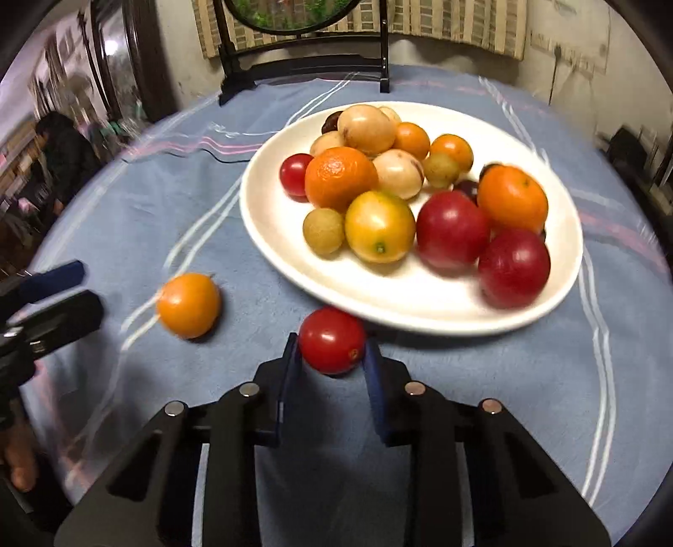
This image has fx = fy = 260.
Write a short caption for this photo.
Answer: A robot gripper reaches for a round red item beside a plate of mixed produce.
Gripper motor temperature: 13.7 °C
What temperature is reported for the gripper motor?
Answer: The gripper motor temperature is reported as 13.7 °C.
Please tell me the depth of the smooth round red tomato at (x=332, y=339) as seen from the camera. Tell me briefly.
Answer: The smooth round red tomato at (x=332, y=339) is at a depth of 0.106 metres.
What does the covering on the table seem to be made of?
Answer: Woven fabric
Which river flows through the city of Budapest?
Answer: The Danube flows through Budapest.
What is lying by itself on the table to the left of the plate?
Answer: It is a small, round, orange-coloured fruit.
